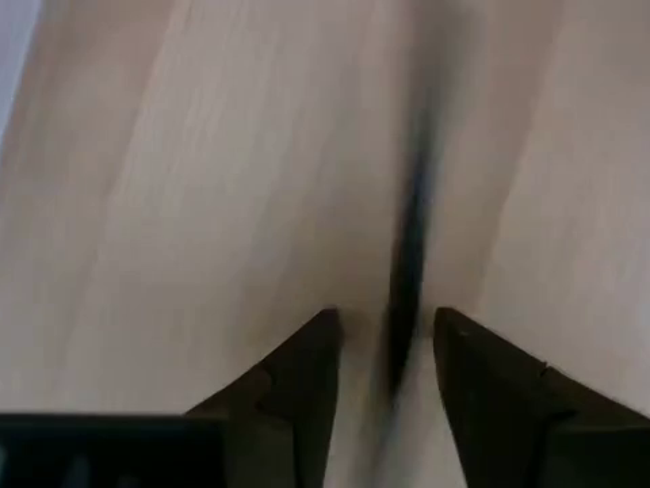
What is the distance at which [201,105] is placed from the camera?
0.343 ft

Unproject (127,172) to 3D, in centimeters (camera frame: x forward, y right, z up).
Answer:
(10.3, -4.6, 1.7)

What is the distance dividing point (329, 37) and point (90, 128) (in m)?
0.060

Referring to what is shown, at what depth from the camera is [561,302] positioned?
0.108m

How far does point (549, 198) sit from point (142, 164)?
0.099 m

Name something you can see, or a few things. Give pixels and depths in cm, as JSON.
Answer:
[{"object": "dark pen", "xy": [410, 232], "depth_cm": 10.6}]

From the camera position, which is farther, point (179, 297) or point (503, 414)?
point (179, 297)

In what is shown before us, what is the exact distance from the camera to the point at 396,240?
0.349ft

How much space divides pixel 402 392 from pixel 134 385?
0.207 feet

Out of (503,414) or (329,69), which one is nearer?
(503,414)

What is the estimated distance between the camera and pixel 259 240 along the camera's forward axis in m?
0.104

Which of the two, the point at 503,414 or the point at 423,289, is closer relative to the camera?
the point at 503,414

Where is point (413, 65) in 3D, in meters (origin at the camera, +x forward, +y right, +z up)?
(0.107, 0.022, 0.044)

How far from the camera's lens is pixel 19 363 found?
101mm

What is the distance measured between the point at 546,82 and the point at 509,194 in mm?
30

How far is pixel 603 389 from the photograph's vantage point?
0.355 feet

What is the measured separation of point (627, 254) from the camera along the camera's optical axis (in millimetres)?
109

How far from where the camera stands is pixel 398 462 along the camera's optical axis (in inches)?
4.13
